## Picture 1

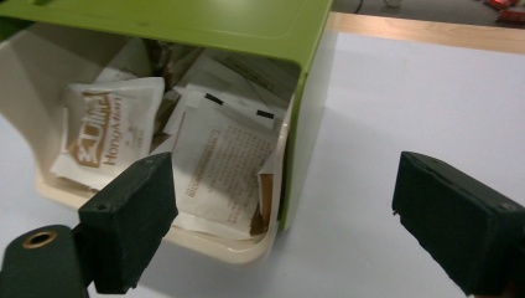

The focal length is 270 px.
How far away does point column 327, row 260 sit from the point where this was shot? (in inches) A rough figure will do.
7
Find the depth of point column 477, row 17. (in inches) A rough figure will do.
55
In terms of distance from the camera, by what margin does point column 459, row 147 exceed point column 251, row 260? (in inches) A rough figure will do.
4
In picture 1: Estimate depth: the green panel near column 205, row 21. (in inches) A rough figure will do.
4
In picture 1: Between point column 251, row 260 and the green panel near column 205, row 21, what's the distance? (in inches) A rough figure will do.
4
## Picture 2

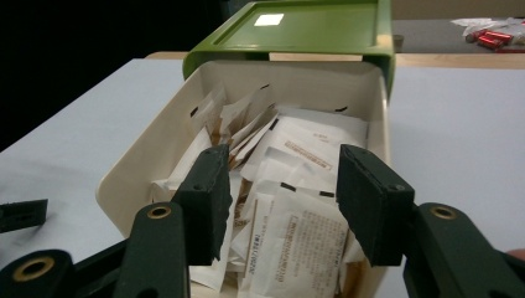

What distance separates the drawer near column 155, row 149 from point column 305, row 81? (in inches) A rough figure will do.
5
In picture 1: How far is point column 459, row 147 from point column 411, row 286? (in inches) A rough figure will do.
5
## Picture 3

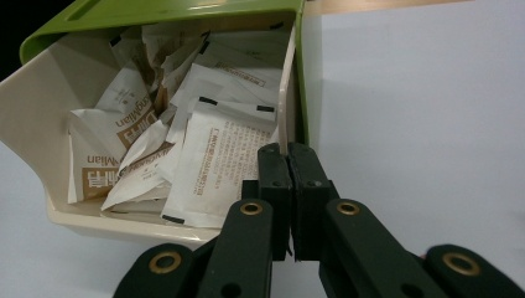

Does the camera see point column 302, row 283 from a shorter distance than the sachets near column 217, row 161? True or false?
False.
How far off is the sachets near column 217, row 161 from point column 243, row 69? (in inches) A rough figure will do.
3
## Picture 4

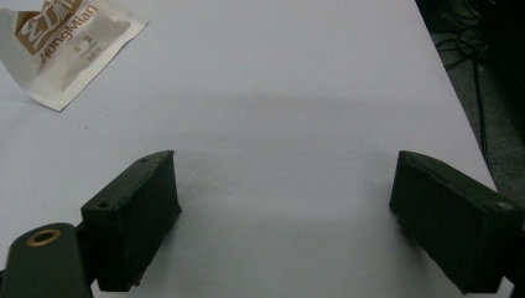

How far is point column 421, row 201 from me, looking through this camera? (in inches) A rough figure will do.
3
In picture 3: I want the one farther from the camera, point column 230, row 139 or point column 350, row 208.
point column 230, row 139
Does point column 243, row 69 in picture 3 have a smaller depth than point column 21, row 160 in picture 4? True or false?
False.
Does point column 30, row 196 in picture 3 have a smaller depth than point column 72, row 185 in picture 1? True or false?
False.
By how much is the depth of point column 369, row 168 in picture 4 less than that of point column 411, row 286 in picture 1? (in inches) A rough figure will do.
2
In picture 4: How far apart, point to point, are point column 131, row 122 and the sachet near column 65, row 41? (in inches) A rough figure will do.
3
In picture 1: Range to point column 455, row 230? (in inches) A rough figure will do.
3
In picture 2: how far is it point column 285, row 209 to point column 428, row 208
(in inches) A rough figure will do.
4
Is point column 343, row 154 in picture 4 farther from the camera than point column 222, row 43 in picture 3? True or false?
False.
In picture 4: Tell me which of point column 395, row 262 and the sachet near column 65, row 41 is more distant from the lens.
sachet near column 65, row 41
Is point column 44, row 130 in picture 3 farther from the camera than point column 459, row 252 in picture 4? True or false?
True.
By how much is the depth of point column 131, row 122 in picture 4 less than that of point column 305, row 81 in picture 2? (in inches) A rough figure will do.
3
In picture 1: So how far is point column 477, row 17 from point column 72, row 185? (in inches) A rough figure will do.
74
